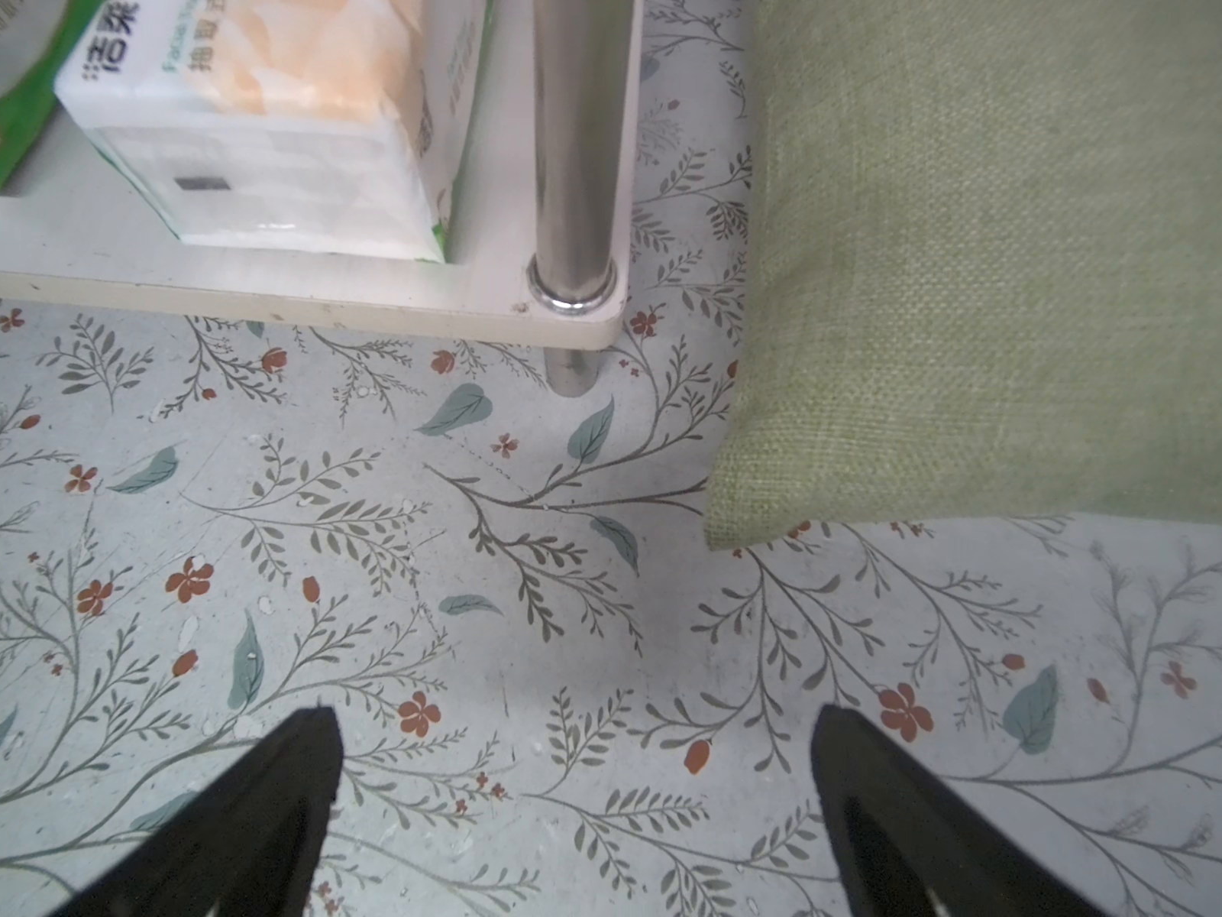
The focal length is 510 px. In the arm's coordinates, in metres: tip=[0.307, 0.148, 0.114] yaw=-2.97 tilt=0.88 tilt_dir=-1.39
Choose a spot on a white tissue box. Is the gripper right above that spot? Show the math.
White tissue box: pixel (278, 116)
Where the gripper would land: (579, 718)
Error right in the picture ≈ -0.077 m
Error up in the picture ≈ 0.131 m
Picture right, in the arm's axes = (cos(yaw), sin(yaw)) = (cos(-2.97), sin(-2.97)) = (-0.985, -0.171)
Picture up, in the arm's axes = (-sin(yaw), cos(yaw)) = (0.171, -0.985)
Move = error right · picture right + error up · picture up = -0.077 · (-0.985, -0.171) + 0.131 · (0.171, -0.985) = (0.098, -0.116) m
Goal = tip + move = (0.307, 0.148) + (0.098, -0.116) = (0.405, 0.032) m
Length of the move = √(0.098² + (-0.116)²) = 0.152 m
Lined up (within 0.02 m)? 0.152 ≥ 0.02, so no
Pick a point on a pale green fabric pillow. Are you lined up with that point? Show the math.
Pale green fabric pillow: pixel (1032, 303)
Where the gripper would land: (579, 718)
Error right in the picture ≈ 0.112 m
Error up in the picture ≈ 0.092 m
Picture right, in the arm's axes = (cos(yaw), sin(yaw)) = (cos(-2.97), sin(-2.97)) = (-0.985, -0.171)
Picture up, in the arm's axes = (-sin(yaw), cos(yaw)) = (0.171, -0.985)
Move = error right · picture right + error up · picture up = 0.112 · (-0.985, -0.171) + 0.092 · (0.171, -0.985) = (-0.095, -0.110) m
Goal = tip + move = (0.307, 0.148) + (-0.095, -0.110) = (0.212, 0.038) m
Length of the move = √((-0.095)² + (-0.110)²) = 0.145 m
Lined up (within 0.02 m)? 0.145 ≥ 0.02, so no
